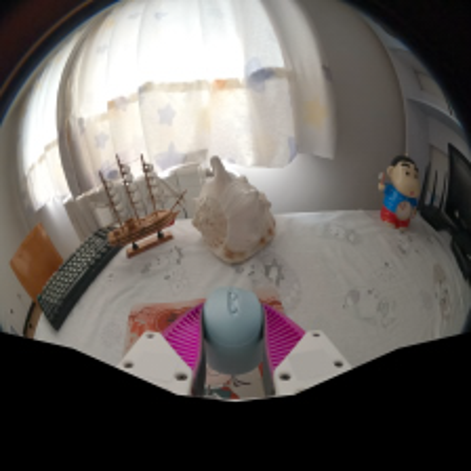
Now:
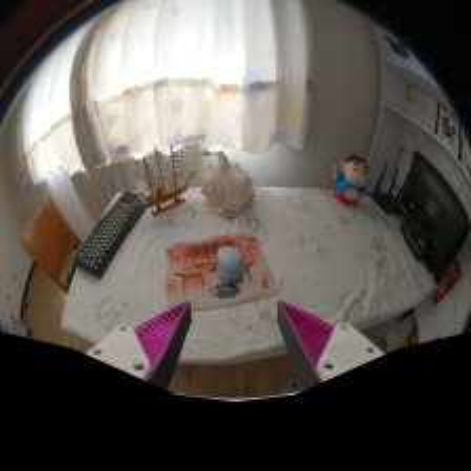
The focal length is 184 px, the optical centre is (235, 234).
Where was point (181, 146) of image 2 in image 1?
[177, 166]
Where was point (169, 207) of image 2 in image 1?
[150, 246]
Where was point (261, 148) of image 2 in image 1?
[280, 158]
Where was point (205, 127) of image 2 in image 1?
[205, 140]
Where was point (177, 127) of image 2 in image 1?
[169, 141]
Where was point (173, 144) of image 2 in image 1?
[165, 163]
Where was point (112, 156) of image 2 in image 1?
[101, 182]
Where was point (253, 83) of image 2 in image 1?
[256, 71]
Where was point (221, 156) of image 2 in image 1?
[216, 164]
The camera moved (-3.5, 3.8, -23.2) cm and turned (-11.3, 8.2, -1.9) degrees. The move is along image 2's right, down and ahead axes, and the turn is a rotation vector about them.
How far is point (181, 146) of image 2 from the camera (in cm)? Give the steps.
In image 1: (177, 166)
Lens distortion: too large to triangulate
Depth ≈ 75.6 cm
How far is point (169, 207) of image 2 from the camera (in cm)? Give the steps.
In image 1: (150, 246)
Lens distortion: too large to triangulate
Depth ≈ 61.0 cm
